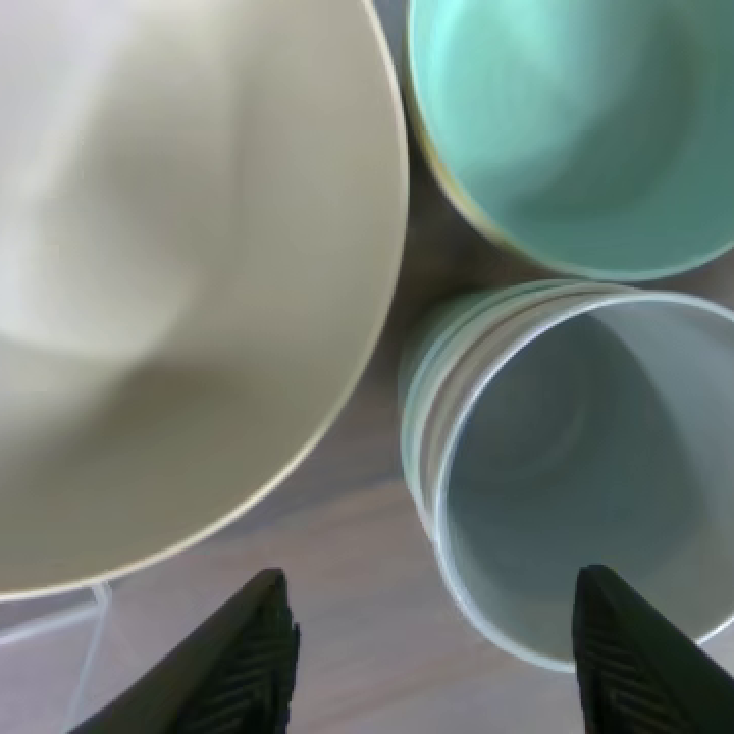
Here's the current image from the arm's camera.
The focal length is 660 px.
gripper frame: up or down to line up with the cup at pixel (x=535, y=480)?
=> Down.
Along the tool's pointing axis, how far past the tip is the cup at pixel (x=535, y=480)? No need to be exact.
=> 13 cm.
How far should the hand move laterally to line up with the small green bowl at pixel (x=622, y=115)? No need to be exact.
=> Right by 6 cm.
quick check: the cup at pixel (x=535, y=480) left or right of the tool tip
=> Right.
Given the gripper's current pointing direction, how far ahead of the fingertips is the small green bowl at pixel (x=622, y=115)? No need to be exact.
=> 16 cm.
